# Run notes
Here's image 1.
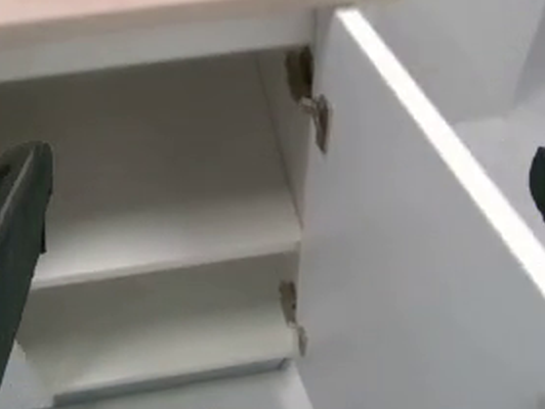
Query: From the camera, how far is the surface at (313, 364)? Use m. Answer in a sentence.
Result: The camera is 0.877m from the surface at (313, 364).
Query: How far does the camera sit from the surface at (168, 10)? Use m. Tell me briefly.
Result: 0.436m from the camera.
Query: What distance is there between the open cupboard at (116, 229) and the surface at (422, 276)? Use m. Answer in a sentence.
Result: It comes to 0.425m.
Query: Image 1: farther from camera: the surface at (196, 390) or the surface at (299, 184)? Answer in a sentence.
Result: The surface at (196, 390) is more distant.
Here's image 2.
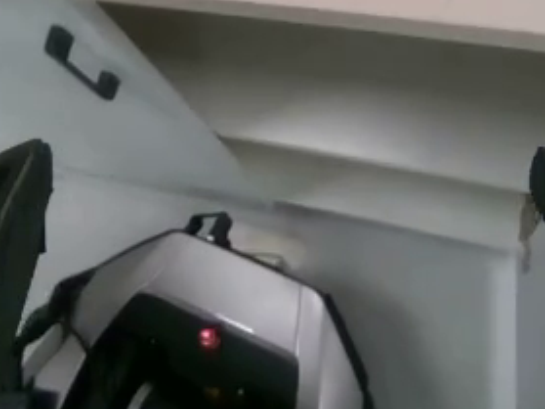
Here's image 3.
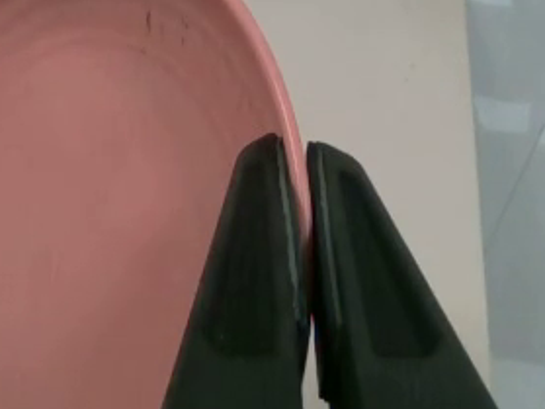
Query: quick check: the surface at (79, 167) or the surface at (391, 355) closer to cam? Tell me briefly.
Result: The surface at (391, 355), I think.
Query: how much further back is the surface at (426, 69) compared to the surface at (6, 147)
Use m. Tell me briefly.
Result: Approximately 0.473m.
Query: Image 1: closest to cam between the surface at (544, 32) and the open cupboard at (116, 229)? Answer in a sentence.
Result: Pretty sure it's the open cupboard at (116, 229).
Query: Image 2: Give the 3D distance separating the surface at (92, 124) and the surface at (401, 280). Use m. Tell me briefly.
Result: Approximately 0.547m.
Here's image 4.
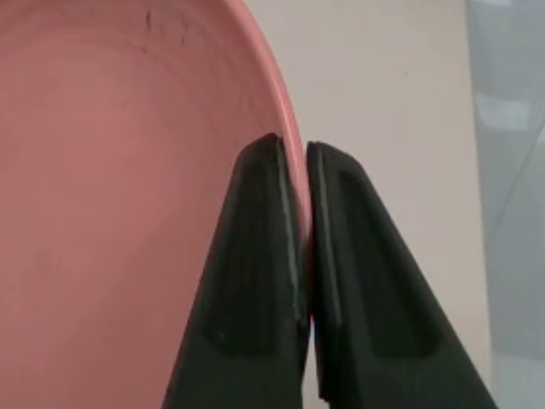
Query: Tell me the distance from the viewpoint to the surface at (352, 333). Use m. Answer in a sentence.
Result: I'd say 0.083m.
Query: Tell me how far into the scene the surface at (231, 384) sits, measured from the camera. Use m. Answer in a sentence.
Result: Its depth is about 0.077m.
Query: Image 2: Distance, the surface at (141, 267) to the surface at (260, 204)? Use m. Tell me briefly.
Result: Around 0.235m.
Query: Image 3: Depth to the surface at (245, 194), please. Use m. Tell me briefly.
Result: Estimated at 0.103m.
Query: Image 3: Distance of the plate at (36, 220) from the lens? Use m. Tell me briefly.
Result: 0.167m, roughly.
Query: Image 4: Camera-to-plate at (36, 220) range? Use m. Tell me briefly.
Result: About 0.167m from the camera.
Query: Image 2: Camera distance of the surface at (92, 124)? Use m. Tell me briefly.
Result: 0.765m or so.
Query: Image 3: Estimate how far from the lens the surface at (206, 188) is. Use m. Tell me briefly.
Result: Close to 0.141m.
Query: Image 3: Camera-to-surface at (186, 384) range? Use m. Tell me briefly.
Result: Roughly 0.075m.
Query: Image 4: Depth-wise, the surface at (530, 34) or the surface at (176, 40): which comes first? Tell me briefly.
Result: The surface at (176, 40), I think.
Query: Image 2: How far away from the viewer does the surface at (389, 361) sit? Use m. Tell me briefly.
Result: Roughly 1.024m from the viewpoint.
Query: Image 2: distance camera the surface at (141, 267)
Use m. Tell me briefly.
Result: 1.018m or so.
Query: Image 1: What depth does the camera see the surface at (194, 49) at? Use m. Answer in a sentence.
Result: The surface at (194, 49) sits about 0.494m away.
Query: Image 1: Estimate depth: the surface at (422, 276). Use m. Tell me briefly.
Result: Close to 0.462m.
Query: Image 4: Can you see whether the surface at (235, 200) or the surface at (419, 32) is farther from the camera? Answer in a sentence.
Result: That's the surface at (419, 32).
